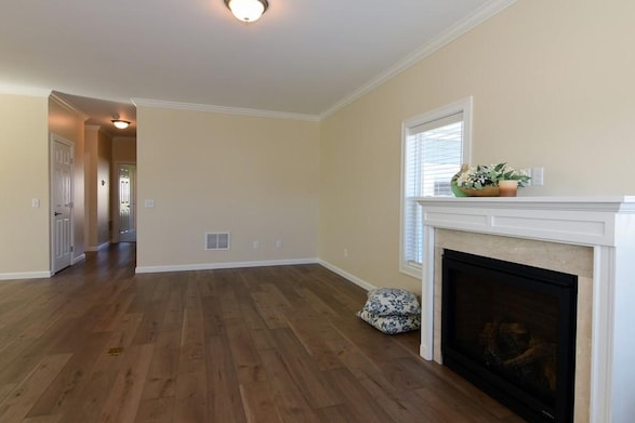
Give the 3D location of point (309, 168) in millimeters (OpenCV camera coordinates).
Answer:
(-143, -816, 6309)

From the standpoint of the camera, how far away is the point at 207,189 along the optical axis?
5.68 meters

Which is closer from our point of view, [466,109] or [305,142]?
[466,109]

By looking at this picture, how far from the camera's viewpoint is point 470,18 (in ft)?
8.97

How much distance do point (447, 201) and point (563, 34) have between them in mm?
1248

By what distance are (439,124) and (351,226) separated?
2205 mm

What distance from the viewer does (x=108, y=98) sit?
520 cm

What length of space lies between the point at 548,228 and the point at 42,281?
6010 millimetres

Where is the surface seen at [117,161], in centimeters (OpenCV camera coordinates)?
(-517, -128, 865)

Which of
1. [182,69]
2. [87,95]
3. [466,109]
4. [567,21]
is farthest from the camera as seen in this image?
[87,95]

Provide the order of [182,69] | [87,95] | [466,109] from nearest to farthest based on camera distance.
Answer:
[466,109]
[182,69]
[87,95]

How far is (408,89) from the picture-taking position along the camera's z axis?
3.64 m

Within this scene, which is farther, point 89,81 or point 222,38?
point 89,81

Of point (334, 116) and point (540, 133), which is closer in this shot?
point (540, 133)

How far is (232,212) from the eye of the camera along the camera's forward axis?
19.2 feet

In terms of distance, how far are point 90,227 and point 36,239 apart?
8.49 ft

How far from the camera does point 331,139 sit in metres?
5.76

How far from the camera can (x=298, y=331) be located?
3089mm

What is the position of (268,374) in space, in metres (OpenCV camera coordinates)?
(-0.34, 1.14, 2.34)

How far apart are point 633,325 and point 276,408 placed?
184cm

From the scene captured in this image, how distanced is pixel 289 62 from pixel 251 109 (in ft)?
7.30

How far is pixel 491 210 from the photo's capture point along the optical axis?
2.02m

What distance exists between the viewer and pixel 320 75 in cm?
411
